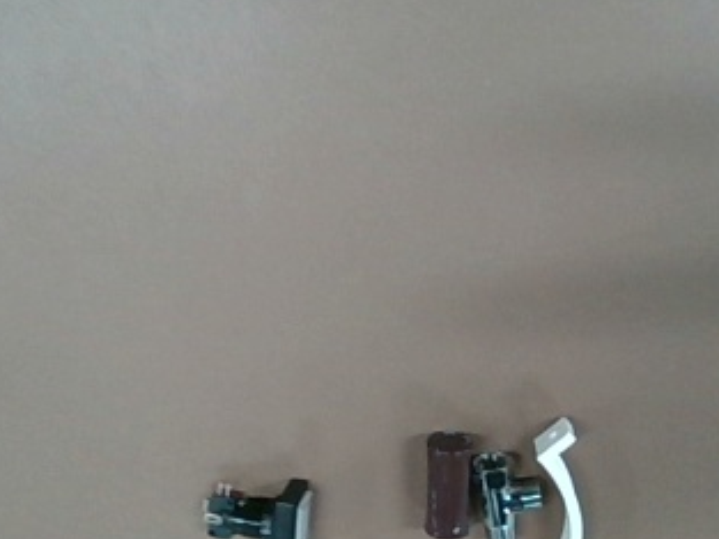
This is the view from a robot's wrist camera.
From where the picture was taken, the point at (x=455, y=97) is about 0.50 meters away.
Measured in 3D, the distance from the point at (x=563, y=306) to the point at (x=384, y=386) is 0.12 meters.
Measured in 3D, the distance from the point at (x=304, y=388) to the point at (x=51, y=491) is 0.18 meters.
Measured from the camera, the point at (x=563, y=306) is 0.53 meters away.
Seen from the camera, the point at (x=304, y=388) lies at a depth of 0.54 meters.
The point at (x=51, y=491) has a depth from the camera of 0.57 meters.
